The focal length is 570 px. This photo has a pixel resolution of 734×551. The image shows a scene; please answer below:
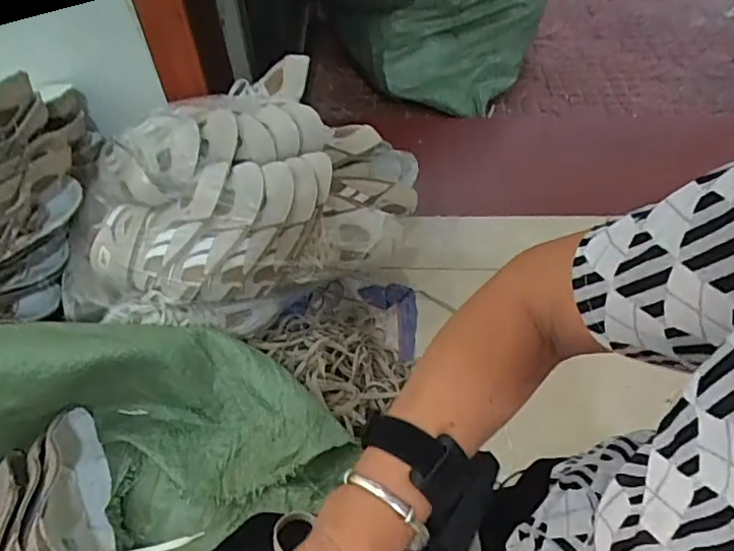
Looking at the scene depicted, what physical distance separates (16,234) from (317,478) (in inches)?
22.26

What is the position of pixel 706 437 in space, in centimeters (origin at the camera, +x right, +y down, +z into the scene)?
(14.1, 6.7, 23.7)

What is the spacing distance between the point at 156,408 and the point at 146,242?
23.4 cm

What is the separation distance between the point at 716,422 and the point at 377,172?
87.2 cm

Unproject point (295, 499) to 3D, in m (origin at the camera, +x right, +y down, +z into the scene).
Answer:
(-0.092, 0.289, 0.736)

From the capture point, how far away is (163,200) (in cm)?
79.4

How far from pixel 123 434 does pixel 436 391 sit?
1.856 ft

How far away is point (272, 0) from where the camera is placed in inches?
38.24

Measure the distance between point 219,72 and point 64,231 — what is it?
0.414m

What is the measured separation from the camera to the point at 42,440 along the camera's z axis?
0.739 m

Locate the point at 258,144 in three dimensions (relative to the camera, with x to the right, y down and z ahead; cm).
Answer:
(-15.5, -18.7, 81.5)

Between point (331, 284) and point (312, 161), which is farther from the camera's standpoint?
point (331, 284)

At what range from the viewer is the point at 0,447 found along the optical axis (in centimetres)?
73.7

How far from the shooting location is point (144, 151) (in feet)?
2.766

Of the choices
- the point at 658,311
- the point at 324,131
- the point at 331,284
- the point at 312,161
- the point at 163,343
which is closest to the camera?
the point at 658,311

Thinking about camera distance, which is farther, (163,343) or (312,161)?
(312,161)

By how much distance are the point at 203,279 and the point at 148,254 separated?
85 millimetres

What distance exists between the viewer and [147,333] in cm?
75.1

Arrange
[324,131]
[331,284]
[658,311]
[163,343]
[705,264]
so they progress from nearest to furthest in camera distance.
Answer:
[705,264] → [658,311] → [163,343] → [324,131] → [331,284]

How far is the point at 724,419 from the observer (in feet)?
0.748

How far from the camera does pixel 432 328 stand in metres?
1.019

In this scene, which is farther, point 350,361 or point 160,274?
point 350,361

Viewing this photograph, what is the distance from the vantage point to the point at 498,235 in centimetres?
109.5
